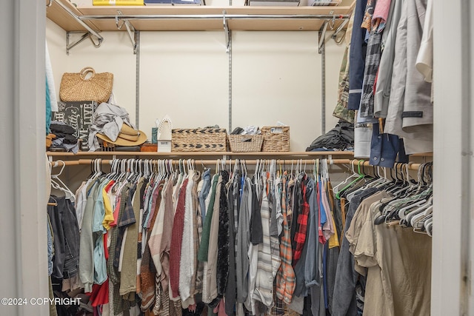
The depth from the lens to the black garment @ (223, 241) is 1.56 m.
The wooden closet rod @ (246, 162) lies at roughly 1.74 m from the camera.
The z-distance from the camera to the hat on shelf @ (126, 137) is 1.84 m.
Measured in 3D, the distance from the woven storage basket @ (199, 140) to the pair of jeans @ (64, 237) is 0.90 m.
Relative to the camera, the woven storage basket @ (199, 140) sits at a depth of 1.78 m.
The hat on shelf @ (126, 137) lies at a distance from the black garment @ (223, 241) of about 0.91 m.
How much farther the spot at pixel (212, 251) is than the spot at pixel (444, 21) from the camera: 0.90 m.
